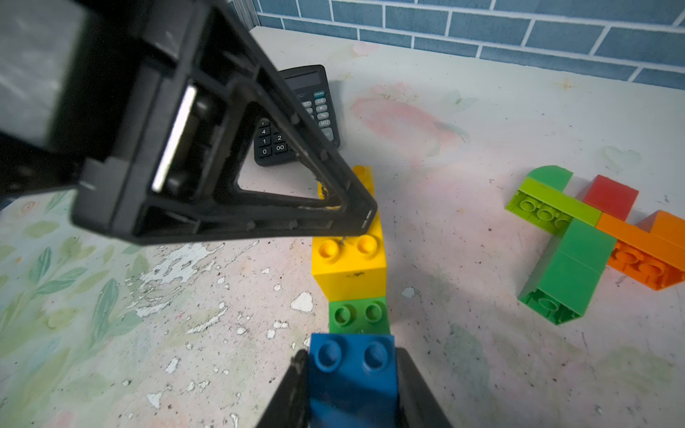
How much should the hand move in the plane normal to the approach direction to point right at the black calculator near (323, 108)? left 3.7cm / up 6.8cm
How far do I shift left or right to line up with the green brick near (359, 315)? right 0.6cm
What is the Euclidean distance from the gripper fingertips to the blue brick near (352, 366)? 1.6cm
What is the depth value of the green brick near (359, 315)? 11.8cm
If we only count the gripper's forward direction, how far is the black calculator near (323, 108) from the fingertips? 32.5cm
